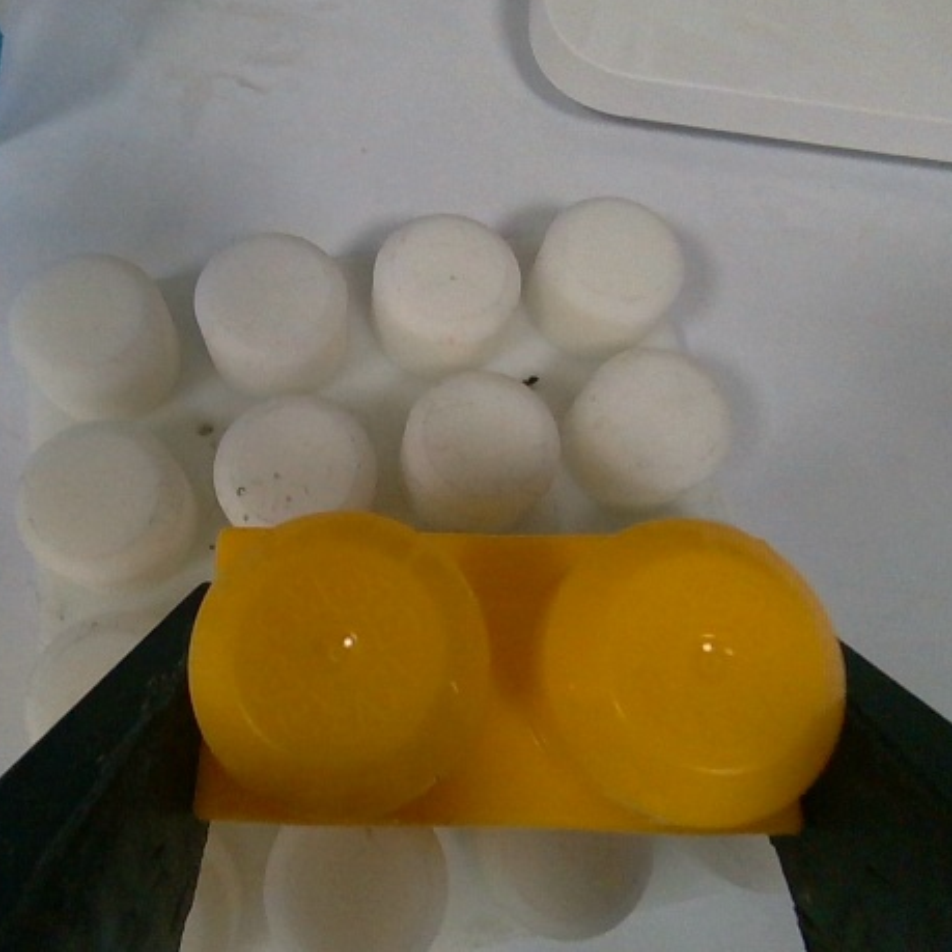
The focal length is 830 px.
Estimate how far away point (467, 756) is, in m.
0.08
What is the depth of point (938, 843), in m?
0.07
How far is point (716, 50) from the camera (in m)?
0.18
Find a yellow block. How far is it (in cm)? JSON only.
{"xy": [641, 677], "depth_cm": 6.9}
